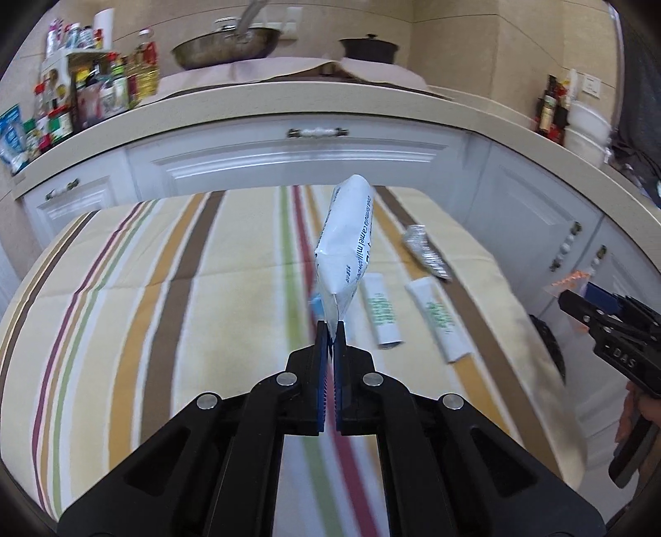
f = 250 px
As the crow flies, the surface at (166, 150) to the surface at (148, 315) is 35.2 centimetres.
The estimated depth of the surface at (281, 391) from the camera is 7.3 centimetres.
Of the two, the surface at (148, 315) and the surface at (329, 332), the farther is the surface at (148, 315).
The surface at (512, 91) is at a depth of 51.3 centimetres.
The photo places the surface at (406, 344) at a depth of 20.1 centimetres.
The straight-line distance between the surface at (281, 391) and the surface at (512, 91) is 95.8 centimetres.
In this image, the depth of the surface at (158, 362) is roughly 16.7 centimetres.
